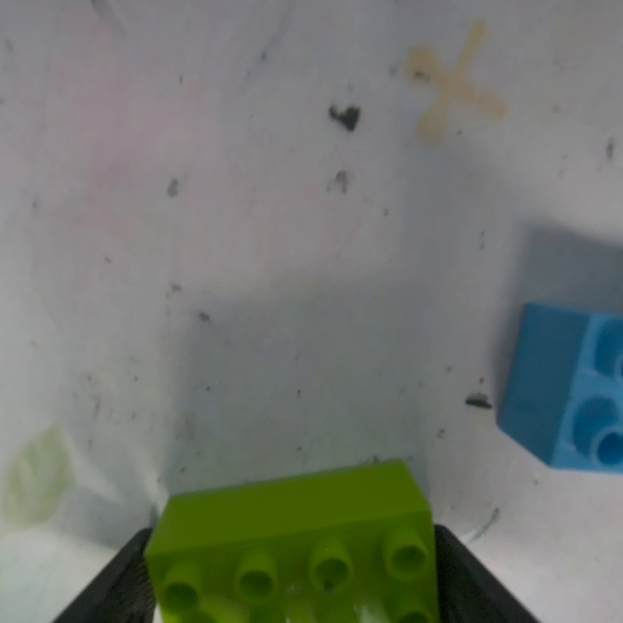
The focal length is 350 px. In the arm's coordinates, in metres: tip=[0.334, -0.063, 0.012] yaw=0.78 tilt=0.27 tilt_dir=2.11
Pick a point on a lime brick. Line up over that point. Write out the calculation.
Lime brick: at (279, 499)
Spot straight below the gripper: (292, 531)
Offset right in the image ≈ -0.004 m
Offset up in the image ≈ 0.015 m
Image right, in the arm's axes = (cos(yaw), sin(yaw)) = (cos(0.78), sin(0.78)) = (0.711, 0.703)
Image up, in the arm's axes = (-sin(yaw), cos(yaw)) = (-0.703, 0.711)
Move = offset right × image right + offset up × image up = -0.004 × (0.711, 0.703) + 0.015 × (-0.703, 0.711) = (-0.013, 0.008) m
Target = tip + move = (0.334, -0.063) + (-0.013, 0.008) = (0.321, -0.055) m
Distance to move = √((-0.013)² + 0.008²) = 0.015 m
Lined up already (within 0.02 m)? 0.015 < 0.02, so yes
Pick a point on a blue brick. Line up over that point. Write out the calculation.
Blue brick: at (618, 389)
Spot straight below the gripper: (292, 531)
Offset right in the image ≈ 0.066 m
Offset up in the image ≈ 0.043 m
Image right, in the arm's axes = (cos(yaw), sin(yaw)) = (cos(0.78), sin(0.78)) = (0.711, 0.703)
Image up, in the arm's axes = (-sin(yaw), cos(yaw)) = (-0.703, 0.711)
Move = offset right × image right + offset up × image up = 0.066 × (0.711, 0.703) + 0.043 × (-0.703, 0.711) = (0.017, 0.077) m
Target = tip + move = (0.334, -0.063) + (0.017, 0.077) = (0.351, 0.014) m
Distance to move = √(0.017² + 0.077²) = 0.079 m
Lined up already (within 0.02 m)? 0.079 ≥ 0.02, so no
